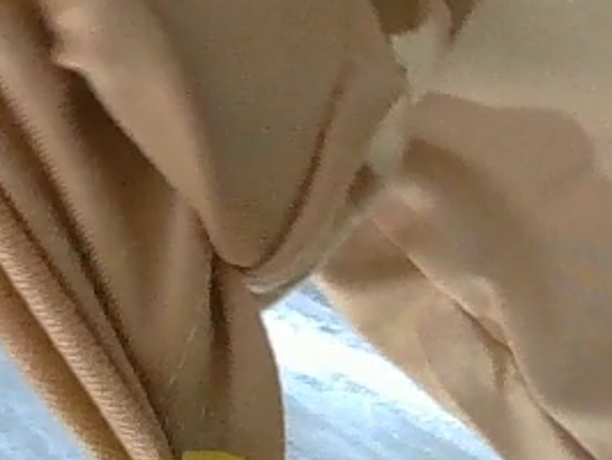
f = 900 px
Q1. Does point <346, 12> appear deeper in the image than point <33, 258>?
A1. yes

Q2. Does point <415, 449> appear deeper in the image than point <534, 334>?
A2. yes

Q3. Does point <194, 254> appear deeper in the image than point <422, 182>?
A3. no

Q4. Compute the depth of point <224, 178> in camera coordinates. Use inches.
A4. about 4.2 inches

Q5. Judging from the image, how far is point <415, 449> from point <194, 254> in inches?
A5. about 3.7 inches

